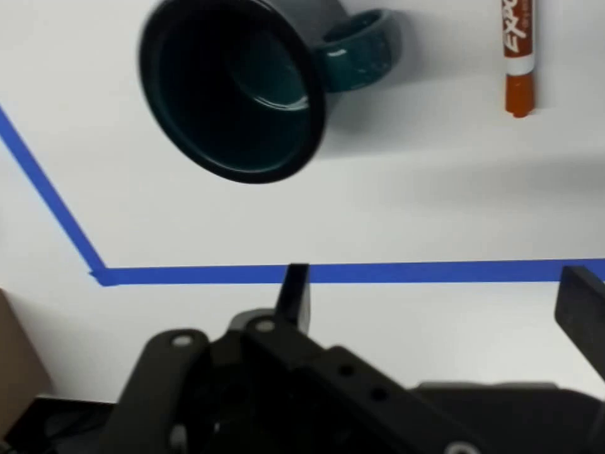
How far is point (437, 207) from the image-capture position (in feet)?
1.169

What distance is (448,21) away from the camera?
27.5 centimetres

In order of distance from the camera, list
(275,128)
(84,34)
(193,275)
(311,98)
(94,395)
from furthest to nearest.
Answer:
(94,395) > (193,275) > (84,34) > (275,128) > (311,98)

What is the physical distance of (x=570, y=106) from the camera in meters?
0.282

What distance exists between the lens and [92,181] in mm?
451

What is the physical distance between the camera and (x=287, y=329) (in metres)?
0.115

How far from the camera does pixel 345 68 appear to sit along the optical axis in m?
0.231

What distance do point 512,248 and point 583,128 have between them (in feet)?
0.358

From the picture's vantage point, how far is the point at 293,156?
0.256 metres

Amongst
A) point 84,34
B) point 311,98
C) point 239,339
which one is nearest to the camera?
point 239,339

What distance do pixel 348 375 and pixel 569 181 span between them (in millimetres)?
292

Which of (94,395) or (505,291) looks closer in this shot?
(505,291)

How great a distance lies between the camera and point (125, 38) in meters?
0.348

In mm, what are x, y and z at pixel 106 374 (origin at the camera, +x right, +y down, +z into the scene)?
(-275, 208, 681)

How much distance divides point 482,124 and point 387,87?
0.070 meters

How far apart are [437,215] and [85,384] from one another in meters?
0.610

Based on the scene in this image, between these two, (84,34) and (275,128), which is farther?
(84,34)

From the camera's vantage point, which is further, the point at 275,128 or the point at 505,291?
the point at 505,291

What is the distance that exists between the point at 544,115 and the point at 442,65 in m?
0.074

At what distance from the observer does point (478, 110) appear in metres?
0.302

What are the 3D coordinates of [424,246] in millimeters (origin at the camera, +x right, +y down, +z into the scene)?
(103, 16, 383)

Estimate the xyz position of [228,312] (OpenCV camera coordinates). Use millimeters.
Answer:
(-80, 93, 513)

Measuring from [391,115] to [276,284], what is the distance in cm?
21.5
